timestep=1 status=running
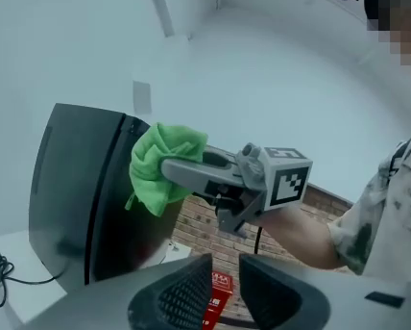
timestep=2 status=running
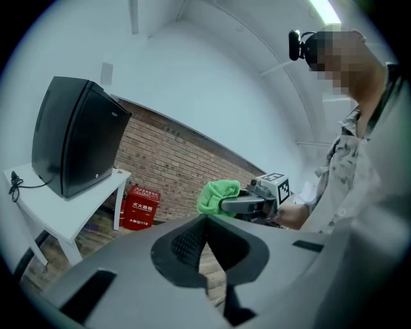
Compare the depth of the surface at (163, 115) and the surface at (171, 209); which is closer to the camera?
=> The surface at (163, 115)
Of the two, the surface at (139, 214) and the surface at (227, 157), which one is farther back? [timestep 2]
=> The surface at (227, 157)
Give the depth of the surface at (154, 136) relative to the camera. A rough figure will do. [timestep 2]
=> 1.04 m
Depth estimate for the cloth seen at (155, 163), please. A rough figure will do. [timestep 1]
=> 0.17 m
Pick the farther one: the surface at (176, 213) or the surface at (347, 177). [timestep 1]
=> The surface at (347, 177)
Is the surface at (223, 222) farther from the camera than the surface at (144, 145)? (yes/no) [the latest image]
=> No
